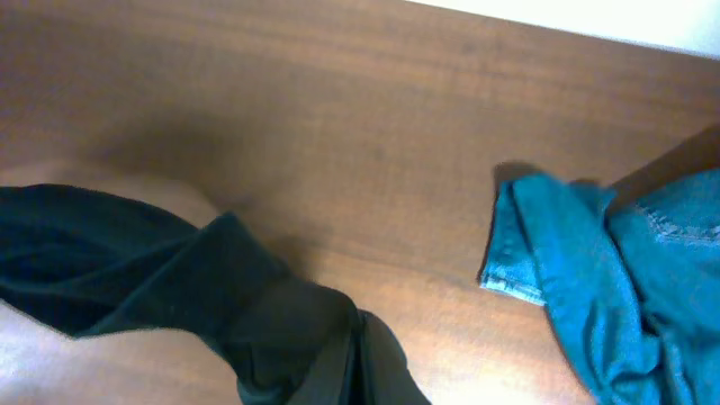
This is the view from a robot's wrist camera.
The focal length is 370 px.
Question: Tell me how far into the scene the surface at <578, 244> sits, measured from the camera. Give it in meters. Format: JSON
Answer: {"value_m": 0.447}

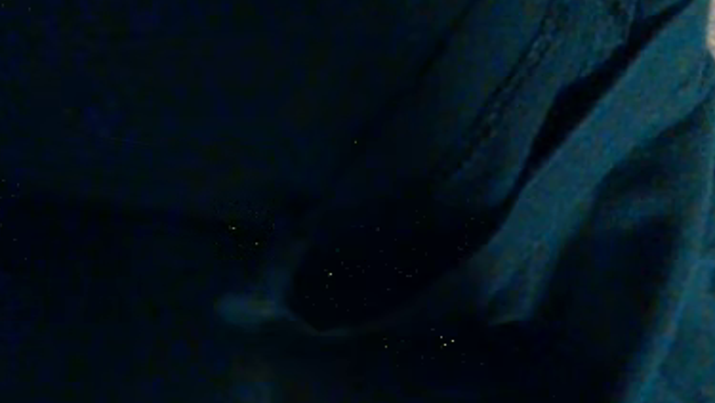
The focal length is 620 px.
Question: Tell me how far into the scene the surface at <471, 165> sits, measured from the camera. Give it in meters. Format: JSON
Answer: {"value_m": 0.148}

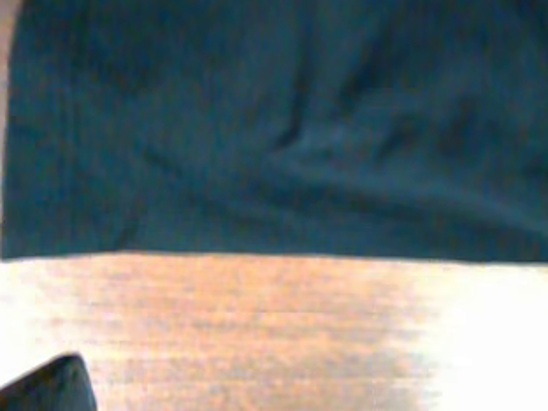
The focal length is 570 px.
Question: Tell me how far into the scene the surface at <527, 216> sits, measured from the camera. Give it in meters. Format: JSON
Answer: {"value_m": 0.171}

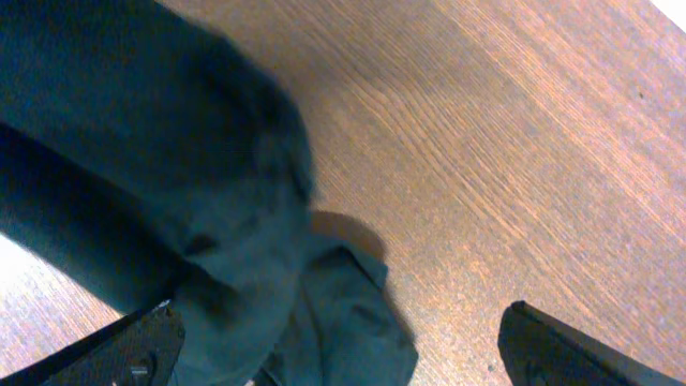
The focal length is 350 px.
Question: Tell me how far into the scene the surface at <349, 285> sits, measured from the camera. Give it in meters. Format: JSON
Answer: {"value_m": 0.256}

